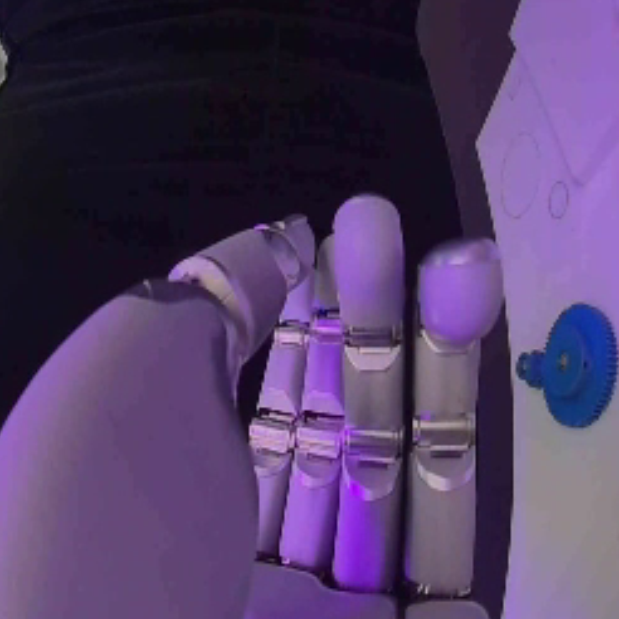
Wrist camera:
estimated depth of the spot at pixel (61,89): 98.0 centimetres
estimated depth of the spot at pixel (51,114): 91.7 centimetres
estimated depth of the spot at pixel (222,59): 100.9 centimetres
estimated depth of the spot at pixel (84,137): 85.8 centimetres
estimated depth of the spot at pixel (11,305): 60.7 centimetres
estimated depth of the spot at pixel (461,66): 42.9 centimetres
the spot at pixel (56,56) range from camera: 109.1 centimetres
